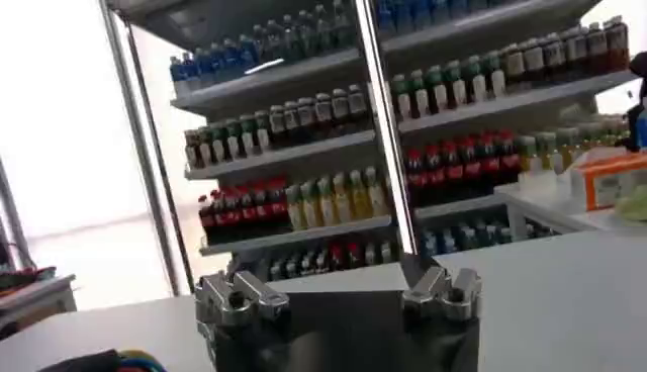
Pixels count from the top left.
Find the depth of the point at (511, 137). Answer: 130.6 centimetres
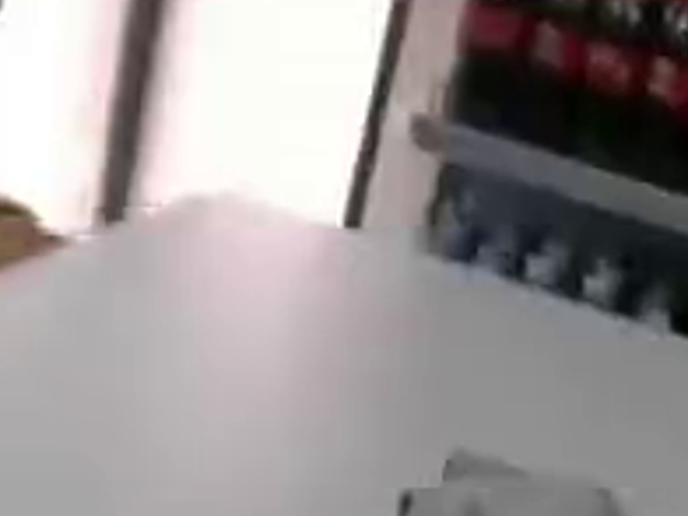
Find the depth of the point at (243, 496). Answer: 34.5 centimetres
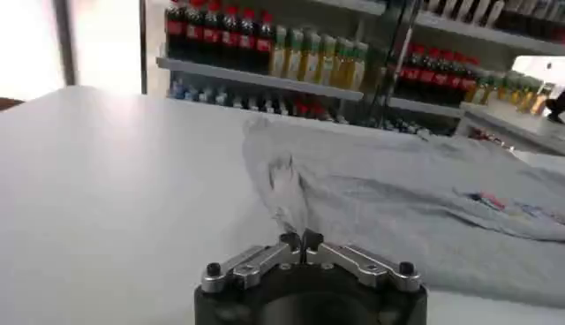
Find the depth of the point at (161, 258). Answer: 19.4 centimetres
